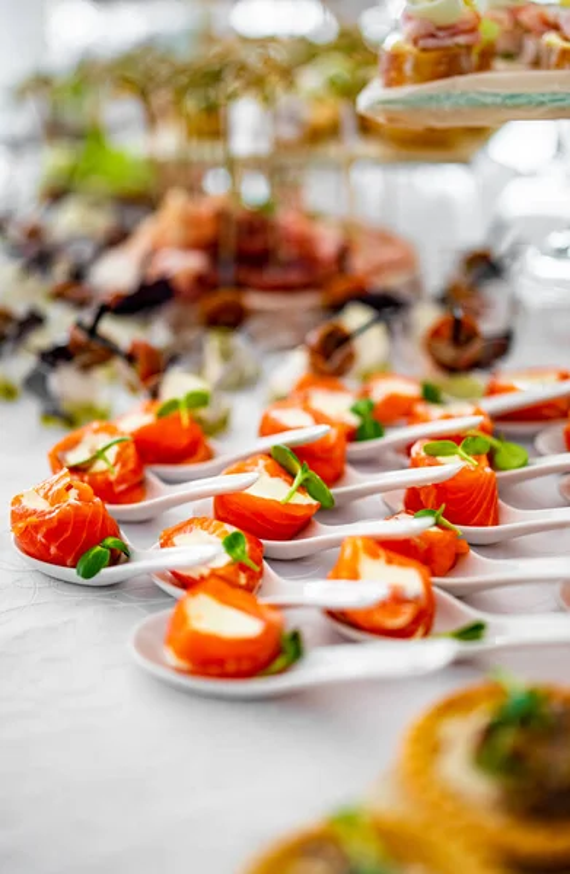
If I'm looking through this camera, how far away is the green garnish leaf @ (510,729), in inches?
16.9 inches
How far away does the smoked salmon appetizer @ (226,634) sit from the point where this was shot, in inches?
19.4 inches
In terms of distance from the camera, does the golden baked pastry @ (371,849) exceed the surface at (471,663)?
No
